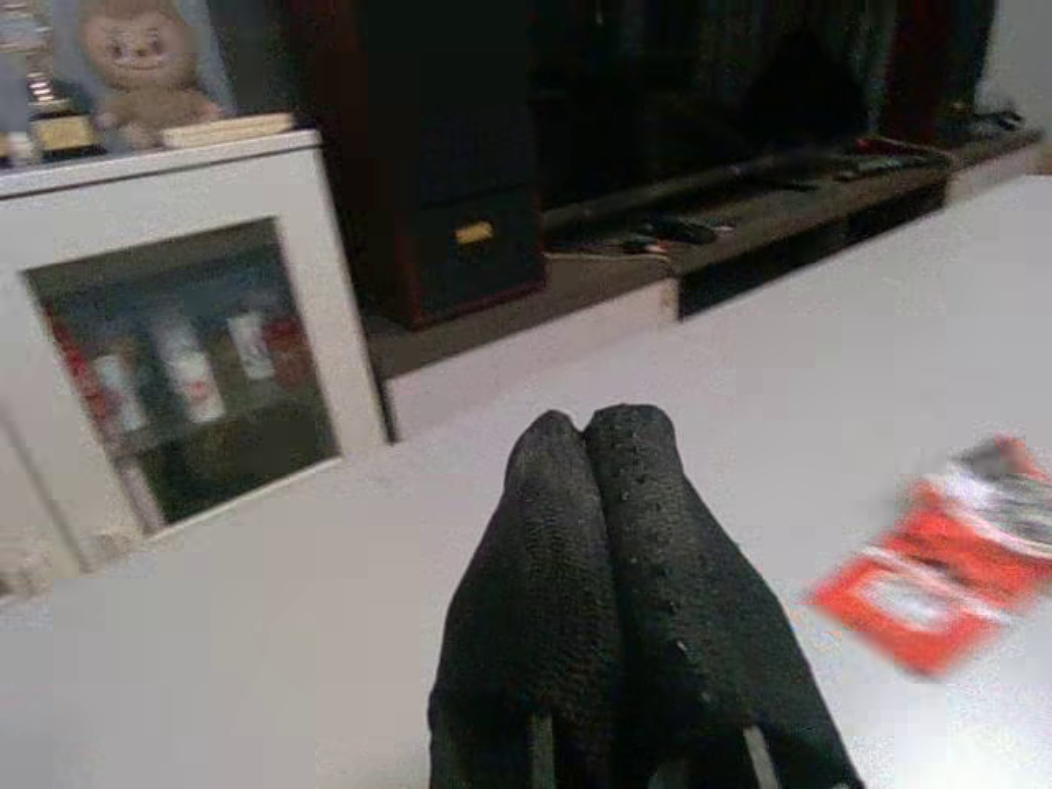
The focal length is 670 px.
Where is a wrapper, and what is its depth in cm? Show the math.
Location: (945, 561)
Edges: (904, 511), (1012, 619)
Apparent size = sqrt((1012 - 904)^2 + (619 - 511)^2) = 153 px
Physical size: about 6.1 cm
Depth = focal length * physical size / apparent size = 670 * 6.1 / 153 = 26.7 cm
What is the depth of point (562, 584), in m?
0.062
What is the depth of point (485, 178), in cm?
88.9
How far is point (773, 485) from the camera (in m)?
0.319
